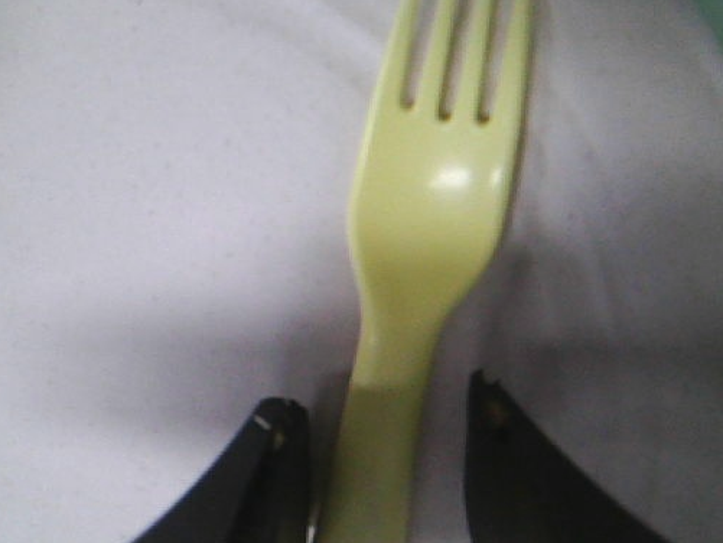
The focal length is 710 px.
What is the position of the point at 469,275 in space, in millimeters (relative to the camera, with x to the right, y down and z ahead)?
(17, 1, 110)

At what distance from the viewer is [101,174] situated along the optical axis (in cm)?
12.4

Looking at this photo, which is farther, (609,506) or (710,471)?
(710,471)

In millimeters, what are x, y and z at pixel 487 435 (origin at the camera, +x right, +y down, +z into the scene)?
(18, 23, 100)

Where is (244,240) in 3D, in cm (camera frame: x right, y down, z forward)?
(-2.0, -0.5, 12.3)

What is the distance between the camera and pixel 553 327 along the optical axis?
0.377 feet

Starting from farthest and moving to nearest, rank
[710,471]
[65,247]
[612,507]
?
[65,247], [710,471], [612,507]

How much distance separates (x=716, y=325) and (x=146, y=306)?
0.09 meters

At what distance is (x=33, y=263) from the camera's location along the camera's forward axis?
0.13 metres

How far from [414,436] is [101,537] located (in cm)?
6.8

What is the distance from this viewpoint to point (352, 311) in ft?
0.40

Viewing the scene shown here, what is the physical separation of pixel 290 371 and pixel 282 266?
0.062 ft

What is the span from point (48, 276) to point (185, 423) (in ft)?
0.12

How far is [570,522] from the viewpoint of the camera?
76 millimetres

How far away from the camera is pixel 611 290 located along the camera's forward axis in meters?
0.11

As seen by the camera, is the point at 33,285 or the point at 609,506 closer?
the point at 609,506

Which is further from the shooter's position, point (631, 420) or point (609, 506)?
point (631, 420)

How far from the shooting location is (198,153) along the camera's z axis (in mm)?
121

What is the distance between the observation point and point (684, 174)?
0.10m

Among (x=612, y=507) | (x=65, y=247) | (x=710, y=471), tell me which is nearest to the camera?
(x=612, y=507)

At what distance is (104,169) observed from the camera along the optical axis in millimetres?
124

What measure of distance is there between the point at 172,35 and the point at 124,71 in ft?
0.03

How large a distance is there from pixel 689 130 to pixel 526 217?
0.086 feet
